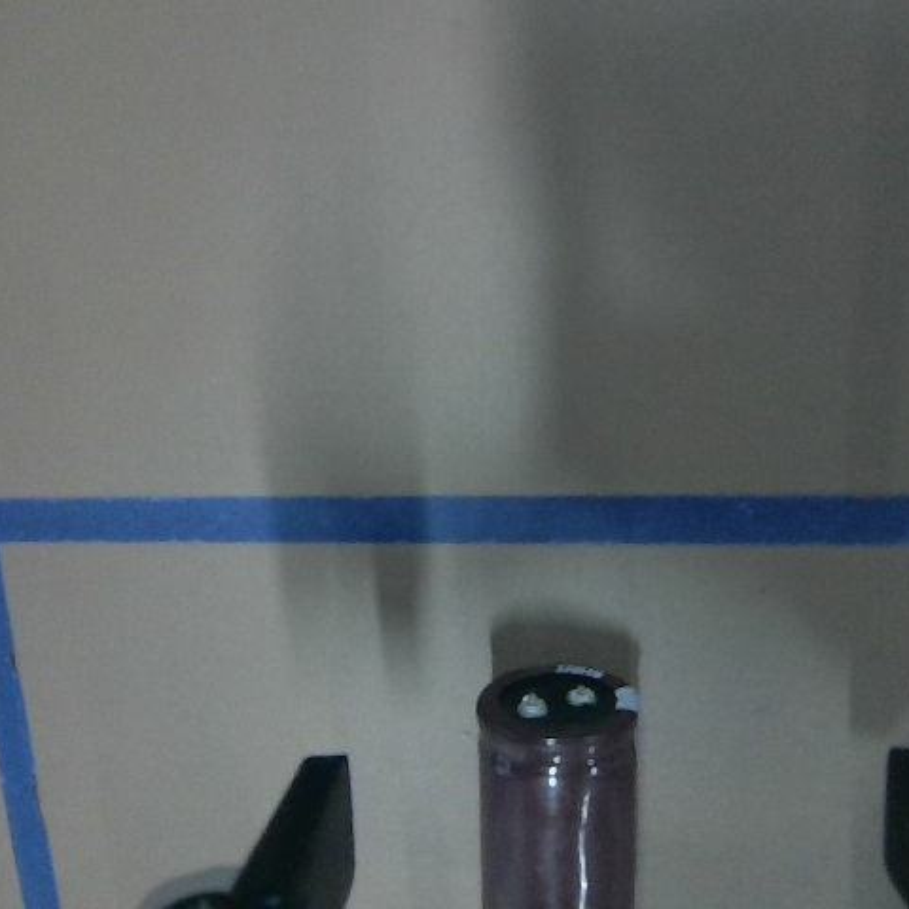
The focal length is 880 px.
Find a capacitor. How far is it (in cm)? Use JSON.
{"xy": [557, 724], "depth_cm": 15.6}
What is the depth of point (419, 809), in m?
0.19
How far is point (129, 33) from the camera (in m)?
0.17
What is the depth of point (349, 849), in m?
0.14
